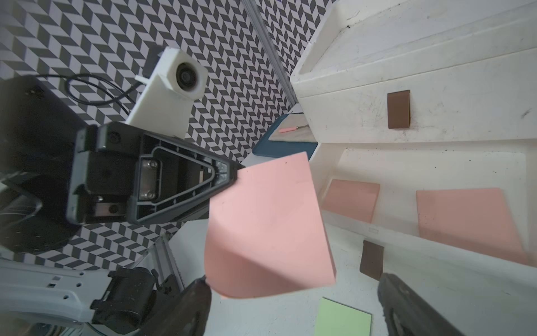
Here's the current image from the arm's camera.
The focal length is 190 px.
Work out how far the gripper fingertips are from the light green sticky note. In inches, please. Number only. -> 9.1
